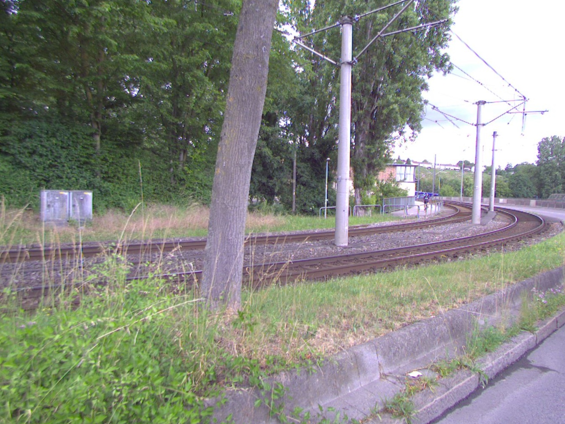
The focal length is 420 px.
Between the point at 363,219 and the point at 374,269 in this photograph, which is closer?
the point at 374,269

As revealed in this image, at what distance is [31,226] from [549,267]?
13812 millimetres

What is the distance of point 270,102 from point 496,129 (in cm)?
3781

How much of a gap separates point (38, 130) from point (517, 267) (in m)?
15.5

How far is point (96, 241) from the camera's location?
38.9ft

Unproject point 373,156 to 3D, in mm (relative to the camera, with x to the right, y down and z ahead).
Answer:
(6262, -3651, 28387)

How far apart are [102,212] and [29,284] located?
1033 cm

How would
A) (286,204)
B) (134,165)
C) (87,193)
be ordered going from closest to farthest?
(87,193)
(134,165)
(286,204)

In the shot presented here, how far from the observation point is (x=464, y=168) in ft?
200

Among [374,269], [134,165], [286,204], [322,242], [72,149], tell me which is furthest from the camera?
[286,204]

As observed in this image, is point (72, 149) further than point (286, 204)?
No

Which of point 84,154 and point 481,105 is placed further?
point 481,105

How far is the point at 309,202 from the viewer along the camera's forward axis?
30.1 metres

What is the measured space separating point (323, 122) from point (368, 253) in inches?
1040

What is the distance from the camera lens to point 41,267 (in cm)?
759

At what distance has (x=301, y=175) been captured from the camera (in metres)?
32.2

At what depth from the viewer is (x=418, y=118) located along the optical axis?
2954 cm

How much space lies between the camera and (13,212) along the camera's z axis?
14.4m

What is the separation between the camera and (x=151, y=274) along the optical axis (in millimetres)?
7260

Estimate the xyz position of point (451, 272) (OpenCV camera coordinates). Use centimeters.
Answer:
(272, 94, 667)

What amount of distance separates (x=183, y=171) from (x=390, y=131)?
47.5ft

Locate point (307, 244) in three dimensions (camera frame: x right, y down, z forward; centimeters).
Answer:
(72, 89, 1184)

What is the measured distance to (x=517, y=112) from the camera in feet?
83.6
